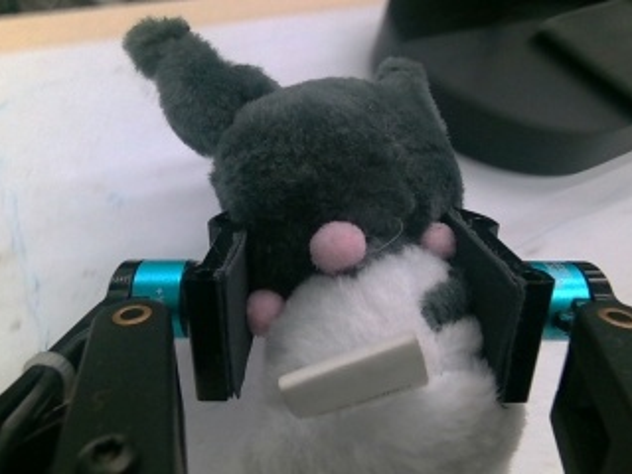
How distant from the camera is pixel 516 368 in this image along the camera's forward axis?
7.7 cm

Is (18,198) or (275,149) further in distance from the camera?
(18,198)

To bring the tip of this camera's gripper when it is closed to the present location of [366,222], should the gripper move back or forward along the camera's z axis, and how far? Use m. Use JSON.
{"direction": "back", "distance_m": 0.024}

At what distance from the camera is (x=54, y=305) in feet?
0.461

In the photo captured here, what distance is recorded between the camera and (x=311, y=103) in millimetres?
91

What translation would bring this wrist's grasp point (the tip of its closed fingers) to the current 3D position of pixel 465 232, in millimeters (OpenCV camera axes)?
(24, -9, -22)

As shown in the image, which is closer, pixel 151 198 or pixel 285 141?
pixel 285 141

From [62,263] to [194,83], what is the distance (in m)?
0.092

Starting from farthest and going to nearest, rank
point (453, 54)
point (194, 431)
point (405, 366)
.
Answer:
point (453, 54) → point (194, 431) → point (405, 366)

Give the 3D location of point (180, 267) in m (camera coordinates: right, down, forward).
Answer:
(-0.027, 0.006, 0.084)

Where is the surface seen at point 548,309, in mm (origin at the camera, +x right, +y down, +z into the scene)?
(40, 13, 75)

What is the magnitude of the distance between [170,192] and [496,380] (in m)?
0.142

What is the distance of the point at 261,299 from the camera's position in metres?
0.091

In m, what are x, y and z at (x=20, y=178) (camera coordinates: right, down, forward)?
(-0.119, -0.023, 0.169)

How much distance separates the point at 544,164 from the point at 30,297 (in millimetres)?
228

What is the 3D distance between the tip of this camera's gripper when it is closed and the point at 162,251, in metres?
0.080

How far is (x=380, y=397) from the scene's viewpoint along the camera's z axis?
0.245 ft

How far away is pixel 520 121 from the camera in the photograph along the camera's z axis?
19.5 cm

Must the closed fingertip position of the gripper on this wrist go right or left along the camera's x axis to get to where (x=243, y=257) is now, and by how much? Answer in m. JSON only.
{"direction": "left", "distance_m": 0.023}

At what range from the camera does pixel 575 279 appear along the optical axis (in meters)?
0.082

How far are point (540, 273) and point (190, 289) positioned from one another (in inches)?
2.46

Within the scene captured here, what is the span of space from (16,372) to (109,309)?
0.085m

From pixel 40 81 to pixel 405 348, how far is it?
0.727 feet

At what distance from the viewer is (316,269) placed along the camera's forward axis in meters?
0.090

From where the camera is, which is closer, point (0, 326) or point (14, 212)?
point (0, 326)

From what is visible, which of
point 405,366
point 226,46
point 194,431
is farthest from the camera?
point 226,46

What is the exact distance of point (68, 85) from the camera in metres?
0.207
